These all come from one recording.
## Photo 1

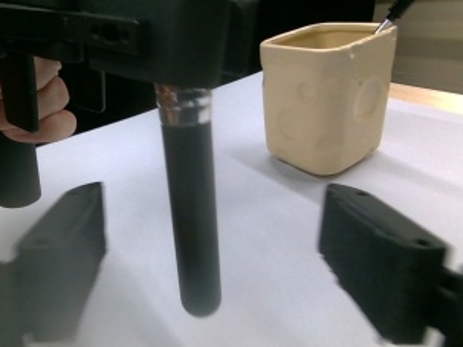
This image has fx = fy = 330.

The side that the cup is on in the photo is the right.
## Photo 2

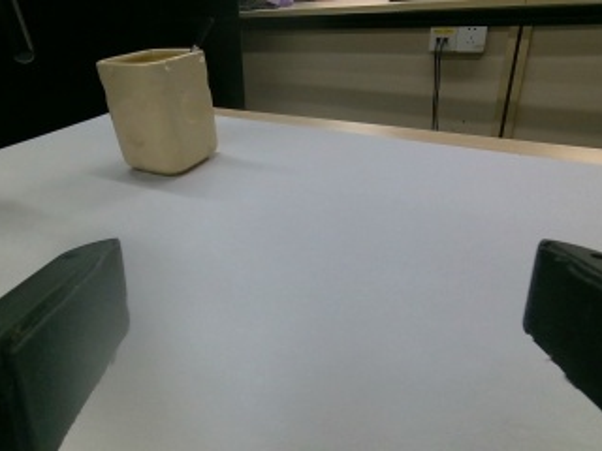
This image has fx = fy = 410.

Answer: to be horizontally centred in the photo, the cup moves right.
